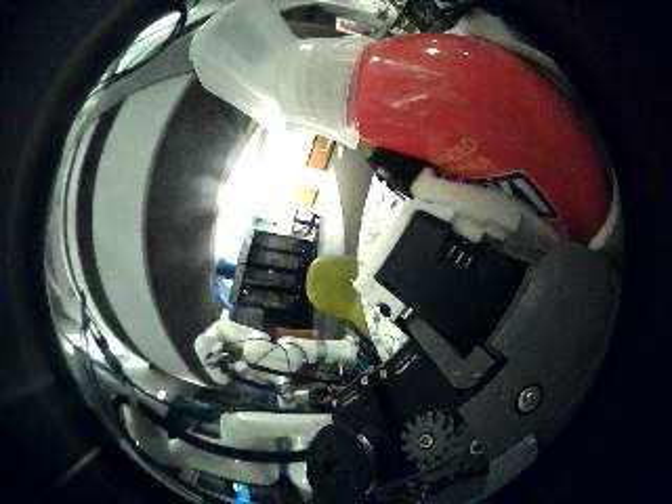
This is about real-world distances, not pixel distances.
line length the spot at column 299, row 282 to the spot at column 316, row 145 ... 408 cm
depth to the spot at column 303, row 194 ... 498 cm
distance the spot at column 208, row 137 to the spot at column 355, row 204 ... 233 cm
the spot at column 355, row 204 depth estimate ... 257 cm
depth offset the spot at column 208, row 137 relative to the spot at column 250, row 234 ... -226 cm
